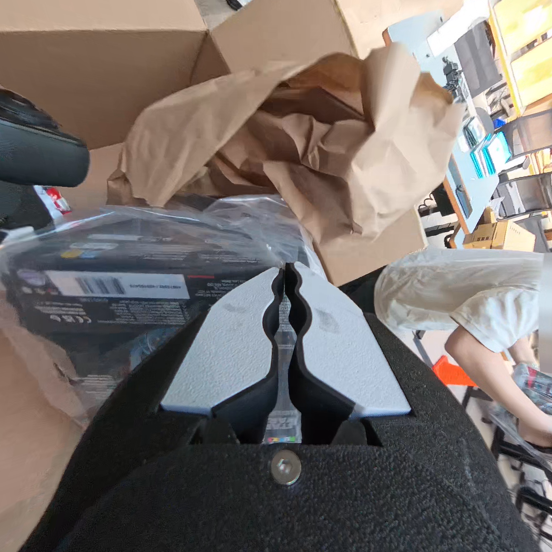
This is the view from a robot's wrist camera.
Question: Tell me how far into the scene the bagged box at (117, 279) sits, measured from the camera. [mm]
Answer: 142

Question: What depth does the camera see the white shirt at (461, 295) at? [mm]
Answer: 647

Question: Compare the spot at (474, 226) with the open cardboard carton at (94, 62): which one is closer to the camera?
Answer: open cardboard carton at (94, 62)

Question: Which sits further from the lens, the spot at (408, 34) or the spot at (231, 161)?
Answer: spot at (408, 34)

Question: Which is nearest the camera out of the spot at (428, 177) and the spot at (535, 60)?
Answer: spot at (428, 177)

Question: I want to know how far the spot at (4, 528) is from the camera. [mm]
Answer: 206

